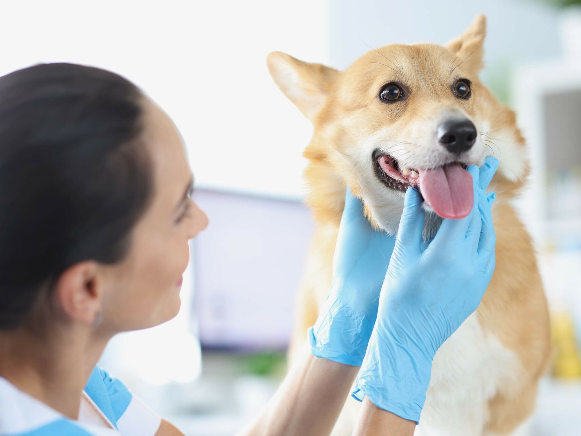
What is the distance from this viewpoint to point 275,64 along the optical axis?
117 centimetres

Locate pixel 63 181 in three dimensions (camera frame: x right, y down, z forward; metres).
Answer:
(-0.23, -0.04, 0.55)

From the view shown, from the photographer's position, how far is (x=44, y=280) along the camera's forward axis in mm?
582

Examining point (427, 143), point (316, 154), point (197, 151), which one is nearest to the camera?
point (427, 143)

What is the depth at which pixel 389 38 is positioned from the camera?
2800 millimetres

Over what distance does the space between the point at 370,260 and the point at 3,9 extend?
1931mm

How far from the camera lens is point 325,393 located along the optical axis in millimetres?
899

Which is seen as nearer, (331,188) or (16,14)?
(331,188)

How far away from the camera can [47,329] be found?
24.3 inches

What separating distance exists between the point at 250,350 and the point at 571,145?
1607 millimetres

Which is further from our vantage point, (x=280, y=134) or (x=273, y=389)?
(x=280, y=134)

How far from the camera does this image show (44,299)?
23.4 inches

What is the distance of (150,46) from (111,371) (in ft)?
4.74

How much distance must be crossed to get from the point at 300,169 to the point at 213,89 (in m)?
1.69

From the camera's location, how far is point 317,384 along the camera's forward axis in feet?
2.97

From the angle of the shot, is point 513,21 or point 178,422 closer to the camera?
point 178,422

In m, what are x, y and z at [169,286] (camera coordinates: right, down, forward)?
(-0.15, 0.09, 0.69)

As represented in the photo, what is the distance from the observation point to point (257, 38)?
2796 mm

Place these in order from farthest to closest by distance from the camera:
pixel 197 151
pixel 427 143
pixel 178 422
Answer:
pixel 197 151, pixel 178 422, pixel 427 143

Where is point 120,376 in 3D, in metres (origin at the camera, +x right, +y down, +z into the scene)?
(-0.67, 0.63, 2.15)

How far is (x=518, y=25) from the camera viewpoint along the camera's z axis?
264 cm

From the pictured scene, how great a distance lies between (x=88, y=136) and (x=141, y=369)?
187 cm

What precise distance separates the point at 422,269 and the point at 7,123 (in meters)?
0.57
